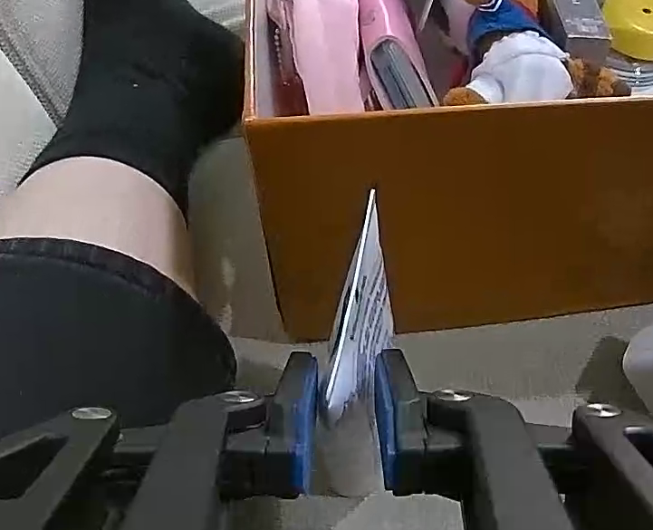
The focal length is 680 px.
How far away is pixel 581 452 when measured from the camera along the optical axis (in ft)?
0.291

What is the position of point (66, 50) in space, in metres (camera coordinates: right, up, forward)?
(-0.154, 0.124, 0.369)

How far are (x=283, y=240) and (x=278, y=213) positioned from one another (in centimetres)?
1.3

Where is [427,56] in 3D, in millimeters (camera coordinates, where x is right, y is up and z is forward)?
(50, 102, 325)

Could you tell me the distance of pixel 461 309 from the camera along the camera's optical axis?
0.861 feet

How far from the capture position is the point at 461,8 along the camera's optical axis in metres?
0.308

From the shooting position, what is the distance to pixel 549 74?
0.283 metres

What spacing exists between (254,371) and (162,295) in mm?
65

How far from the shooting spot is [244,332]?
286 millimetres

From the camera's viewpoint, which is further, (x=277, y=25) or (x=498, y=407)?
(x=277, y=25)

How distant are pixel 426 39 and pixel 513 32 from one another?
51mm

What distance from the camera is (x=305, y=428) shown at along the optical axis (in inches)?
4.27

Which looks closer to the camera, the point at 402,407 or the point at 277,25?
the point at 402,407

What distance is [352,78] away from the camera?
28.4cm

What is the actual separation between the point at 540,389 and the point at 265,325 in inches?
4.52

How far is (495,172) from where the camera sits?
0.201 meters

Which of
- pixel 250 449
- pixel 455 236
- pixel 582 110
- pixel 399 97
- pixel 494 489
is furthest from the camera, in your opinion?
pixel 399 97

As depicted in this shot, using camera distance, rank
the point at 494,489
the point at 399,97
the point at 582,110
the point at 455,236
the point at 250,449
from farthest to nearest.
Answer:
the point at 399,97 > the point at 455,236 > the point at 582,110 > the point at 250,449 > the point at 494,489

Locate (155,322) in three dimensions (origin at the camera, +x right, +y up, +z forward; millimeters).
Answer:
(-54, -19, 213)

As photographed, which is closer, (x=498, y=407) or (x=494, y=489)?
(x=494, y=489)

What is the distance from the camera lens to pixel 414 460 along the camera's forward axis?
0.328ft

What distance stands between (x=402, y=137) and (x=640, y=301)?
0.147 meters

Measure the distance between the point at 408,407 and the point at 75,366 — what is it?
0.109m
